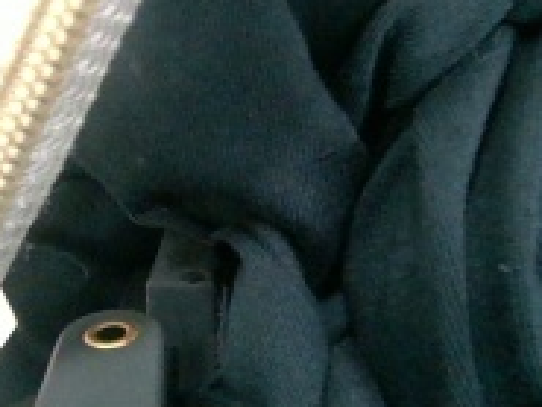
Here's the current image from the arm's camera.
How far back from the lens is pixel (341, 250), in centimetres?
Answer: 8.2 cm
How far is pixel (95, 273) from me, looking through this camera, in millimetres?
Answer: 96 mm
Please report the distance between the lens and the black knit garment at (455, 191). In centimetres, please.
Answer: 7.1 cm
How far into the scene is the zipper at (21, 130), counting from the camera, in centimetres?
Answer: 7.3 cm
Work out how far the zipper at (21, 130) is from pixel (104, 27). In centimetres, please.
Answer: 1.5 cm
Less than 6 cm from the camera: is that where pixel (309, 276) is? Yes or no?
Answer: no
